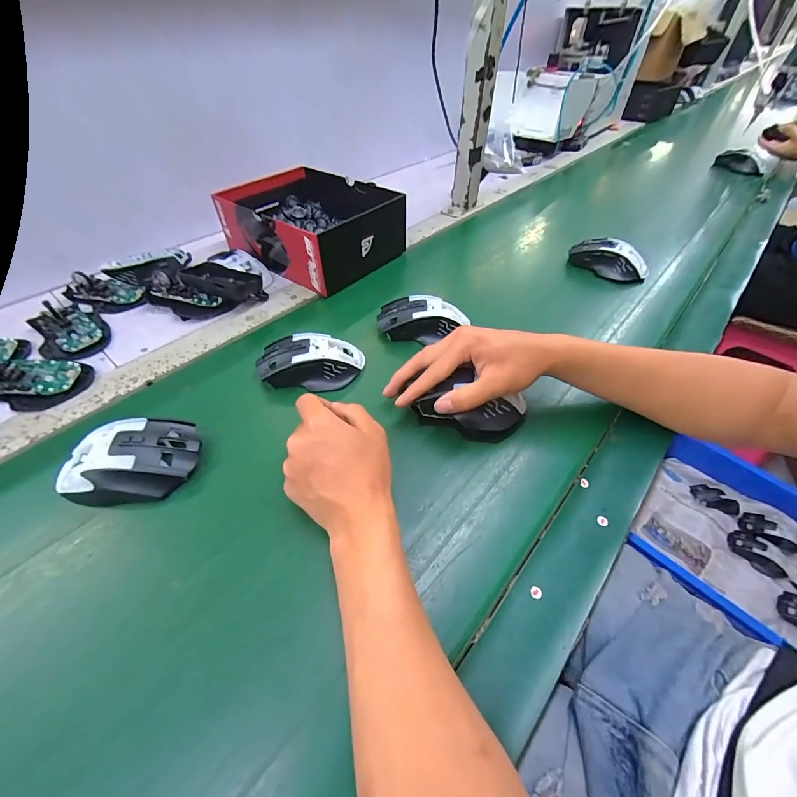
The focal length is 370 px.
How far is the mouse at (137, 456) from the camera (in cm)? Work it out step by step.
Edges: (60, 469), (200, 453)
Physical size ≈ 12.3 cm
Size in pixels = sqrt((200 - 60)^2 + (469 - 453)^2) = 141 px
Depth = focal length * physical size / size in pixels = 370 * 12.3 / 141 = 32.3 cm
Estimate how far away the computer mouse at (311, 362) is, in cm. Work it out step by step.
Edges: (259, 357), (364, 367)
Physical size ≈ 11.7 cm
Size in pixels = sqrt((364 - 259)^2 + (367 - 357)^2) = 105 px
Depth = focal length * physical size / size in pixels = 370 * 11.7 / 105 = 41.2 cm
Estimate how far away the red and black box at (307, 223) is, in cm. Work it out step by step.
Edges: (212, 202), (405, 250)
Physical size ≈ 32.2 cm
Size in pixels = sqrt((405 - 212)^2 + (250 - 202)^2) = 199 px
Depth = focal length * physical size / size in pixels = 370 * 32.2 / 199 = 59.9 cm
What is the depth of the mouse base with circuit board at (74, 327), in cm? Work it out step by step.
Edges: (28, 324), (108, 325)
Physical size ≈ 9.9 cm
Size in pixels = sqrt((108 - 28)^2 + (325 - 324)^2) = 80 px
Depth = focal length * physical size / size in pixels = 370 * 9.9 / 80 = 45.8 cm
